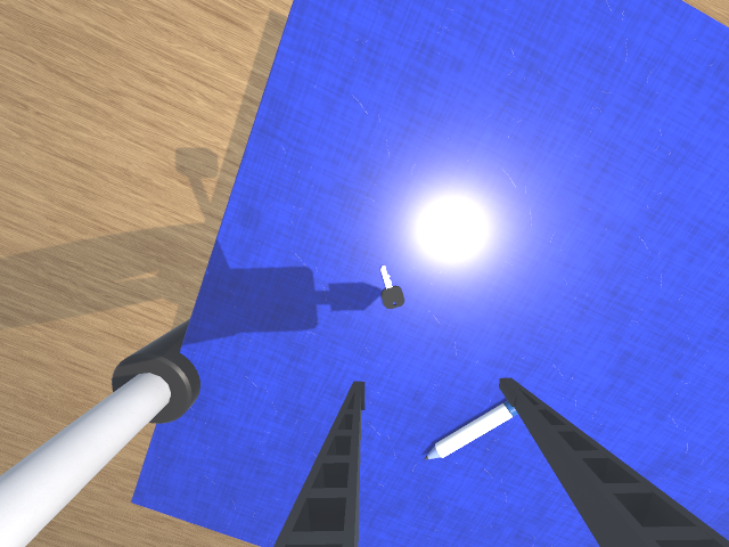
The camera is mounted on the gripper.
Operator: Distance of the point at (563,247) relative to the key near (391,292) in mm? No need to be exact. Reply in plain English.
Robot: Somewhere around 184mm.
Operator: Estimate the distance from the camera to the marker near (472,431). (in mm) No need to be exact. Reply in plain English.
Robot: Maybe 326mm.
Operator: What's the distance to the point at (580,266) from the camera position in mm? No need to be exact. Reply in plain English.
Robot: Maybe 295mm.
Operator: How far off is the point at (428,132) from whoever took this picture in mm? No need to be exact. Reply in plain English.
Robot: It's 268mm away.
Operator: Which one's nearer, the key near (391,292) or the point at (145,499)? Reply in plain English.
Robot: Should be the key near (391,292).
